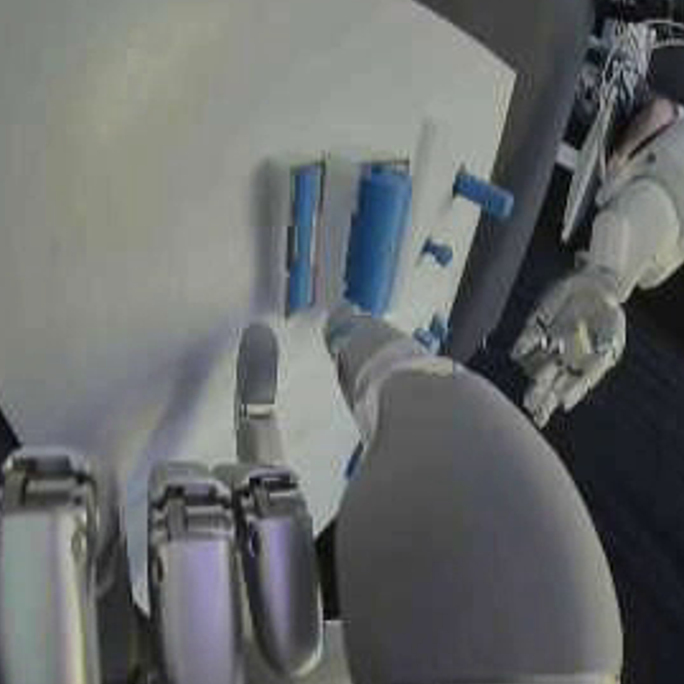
Estimate the distance between the camera and pixel <260, 115>.
[A] 35.7 in
[B] 18.0 in
[C] 4.6 in
[D] 9.1 in
Answer: [C] 4.6 in
What's the camera's distance to pixel <80, 291>?
[A] 2.0 in
[B] 3.4 in
Answer: [B] 3.4 in
Next, the distance between pixel <344, 453> and pixel <113, 451>.
[A] 9.0 in
[B] 2.5 in
[C] 4.8 in
Answer: [A] 9.0 in
What's the distance to pixel <344, 453> from the camera position?
[A] 12.5 in
[B] 22.0 in
Answer: [A] 12.5 in
Give me the range from the camera to pixel <240, 326>.
[A] 0.6 in
[B] 1.3 in
[C] 2.7 in
[D] 5.9 in
Answer: [D] 5.9 in
